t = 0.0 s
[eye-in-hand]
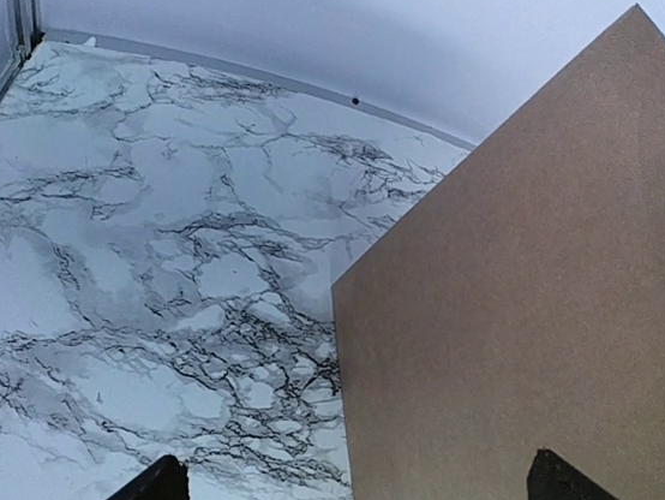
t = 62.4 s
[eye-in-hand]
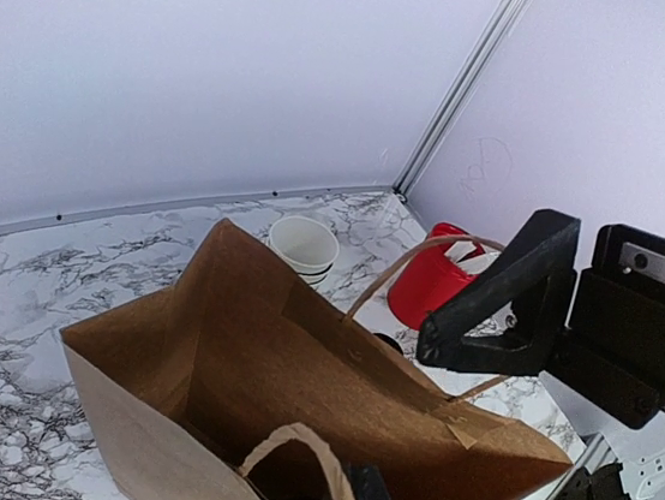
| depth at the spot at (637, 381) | 11.0 centimeters |
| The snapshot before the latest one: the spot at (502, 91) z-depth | 49.1 centimeters |
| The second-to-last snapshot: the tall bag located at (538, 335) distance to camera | 15.3 centimeters |
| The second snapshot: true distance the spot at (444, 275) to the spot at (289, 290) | 38.7 centimeters |
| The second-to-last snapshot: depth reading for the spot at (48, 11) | 34.7 centimeters |
